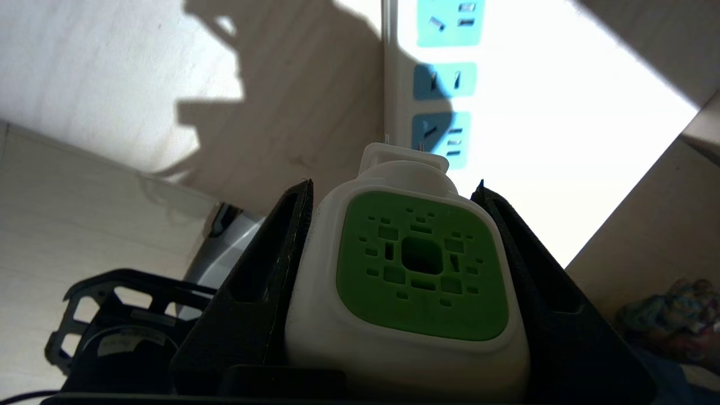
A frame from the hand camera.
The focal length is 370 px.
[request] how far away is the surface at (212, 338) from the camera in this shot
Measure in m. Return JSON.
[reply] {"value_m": 0.08}
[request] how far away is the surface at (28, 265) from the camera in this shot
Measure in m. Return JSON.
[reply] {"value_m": 1.02}
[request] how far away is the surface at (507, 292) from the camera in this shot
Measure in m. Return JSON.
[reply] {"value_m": 0.08}
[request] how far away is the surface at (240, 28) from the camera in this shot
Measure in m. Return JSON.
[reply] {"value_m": 0.18}
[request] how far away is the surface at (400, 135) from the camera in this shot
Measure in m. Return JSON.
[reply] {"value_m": 0.19}
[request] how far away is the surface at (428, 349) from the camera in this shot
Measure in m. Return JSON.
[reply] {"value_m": 0.07}
